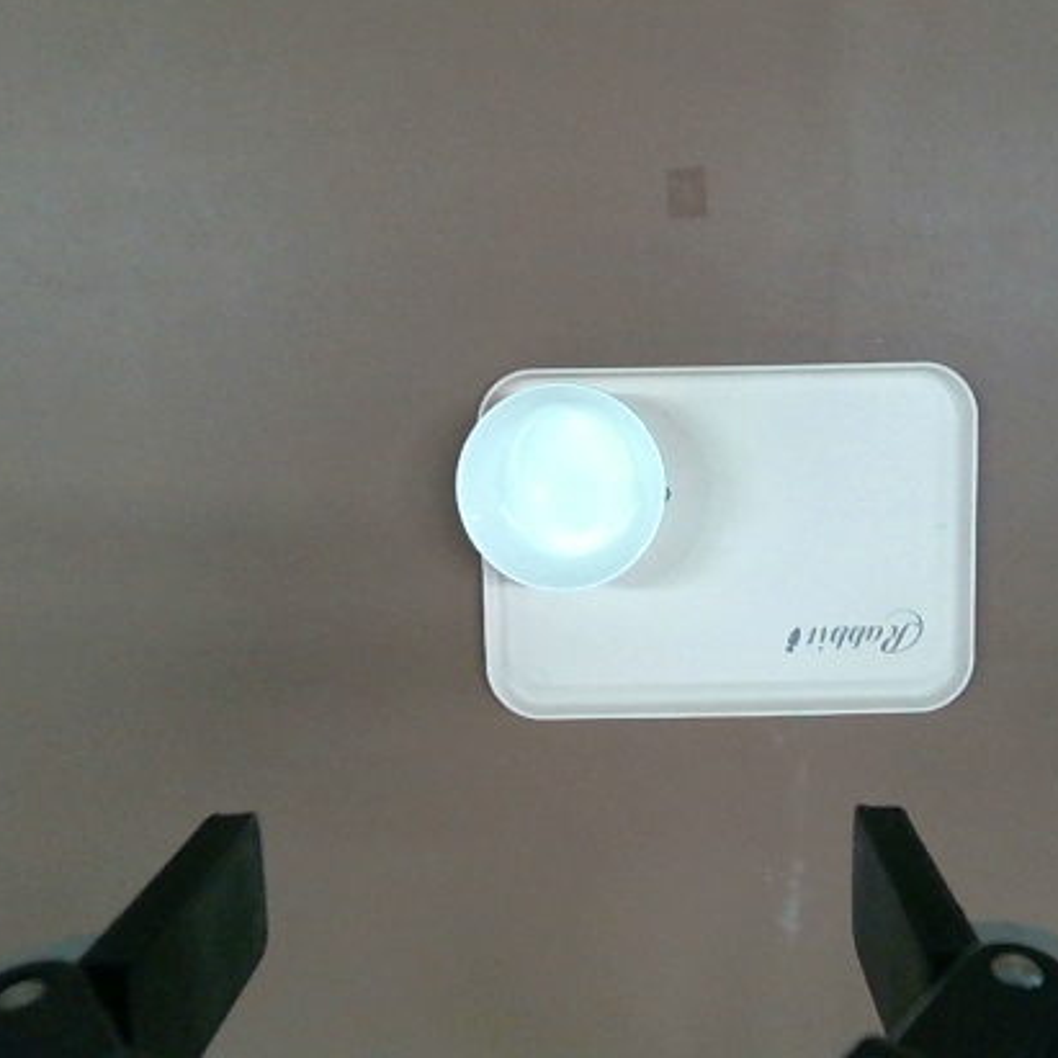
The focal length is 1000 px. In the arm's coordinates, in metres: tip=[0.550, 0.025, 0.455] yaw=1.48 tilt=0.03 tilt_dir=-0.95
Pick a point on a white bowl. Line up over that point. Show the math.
White bowl: at (562, 490)
Going straight down, the gripper lands at: (625, 478)
Gap right in the image ≈ -0.039 m
Gap up in the image ≈ -0.007 m
Image right, in the arm's axes = (cos(yaw), sin(yaw)) = (cos(1.48), sin(1.48)) = (0.091, 0.996)
Image up, in the arm's axes = (-sin(yaw), cos(yaw)) = (-0.996, 0.091)
Move = gap right × image right + gap up × image up = -0.039 × (0.091, 0.996) + (-0.007) × (-0.996, 0.091) = (0.003, -0.039) m
Target = tip + move = (0.550, 0.025) + (0.003, -0.039) = (0.553, -0.014) m
Distance to move = √(0.003² + (-0.039)²) = 0.039 m
Already lined up (within 0.02 m)? 0.039 ≥ 0.02, so no
